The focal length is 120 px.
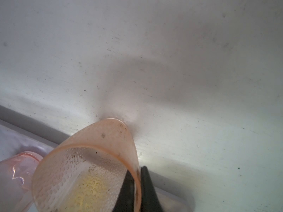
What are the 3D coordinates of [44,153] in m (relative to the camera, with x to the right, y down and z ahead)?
(-0.131, 0.060, 0.156)

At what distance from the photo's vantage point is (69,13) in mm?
124

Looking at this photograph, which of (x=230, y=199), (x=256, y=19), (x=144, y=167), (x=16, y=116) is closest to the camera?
(x=144, y=167)

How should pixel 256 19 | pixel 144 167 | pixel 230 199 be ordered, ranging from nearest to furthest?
pixel 144 167 < pixel 256 19 < pixel 230 199

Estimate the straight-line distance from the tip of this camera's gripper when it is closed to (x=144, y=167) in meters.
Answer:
0.009

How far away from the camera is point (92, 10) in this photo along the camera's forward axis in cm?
12.4

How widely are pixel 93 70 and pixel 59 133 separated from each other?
0.091 meters

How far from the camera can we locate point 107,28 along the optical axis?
0.127 metres

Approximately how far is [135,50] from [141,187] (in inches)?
4.74

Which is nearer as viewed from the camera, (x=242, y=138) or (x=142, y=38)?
(x=142, y=38)

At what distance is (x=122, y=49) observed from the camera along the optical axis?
132mm

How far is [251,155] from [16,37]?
0.314 meters

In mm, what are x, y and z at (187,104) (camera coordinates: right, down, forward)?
(55, -1, 145)

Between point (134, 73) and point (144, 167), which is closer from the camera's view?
point (144, 167)

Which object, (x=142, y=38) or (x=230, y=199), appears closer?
(x=142, y=38)

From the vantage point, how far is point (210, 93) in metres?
0.143

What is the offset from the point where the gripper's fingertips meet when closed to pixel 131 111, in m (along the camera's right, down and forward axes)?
(-0.008, -0.042, 0.052)

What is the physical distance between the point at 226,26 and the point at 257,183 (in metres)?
0.193

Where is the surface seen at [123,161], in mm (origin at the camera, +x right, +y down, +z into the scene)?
(-11, 32, 75)

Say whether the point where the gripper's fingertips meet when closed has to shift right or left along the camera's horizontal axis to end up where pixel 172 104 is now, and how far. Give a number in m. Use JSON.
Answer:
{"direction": "right", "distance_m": 0.040}

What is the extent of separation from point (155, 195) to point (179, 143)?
3.83 inches

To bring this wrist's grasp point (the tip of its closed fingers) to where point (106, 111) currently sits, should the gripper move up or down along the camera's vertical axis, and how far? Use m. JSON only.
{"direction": "up", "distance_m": 0.043}

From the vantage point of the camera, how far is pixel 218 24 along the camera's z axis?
128 mm

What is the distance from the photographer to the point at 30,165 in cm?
14.2

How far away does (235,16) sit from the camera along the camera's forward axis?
0.126 m

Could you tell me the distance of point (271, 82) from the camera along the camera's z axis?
5.51 inches

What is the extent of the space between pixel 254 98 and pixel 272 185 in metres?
0.119
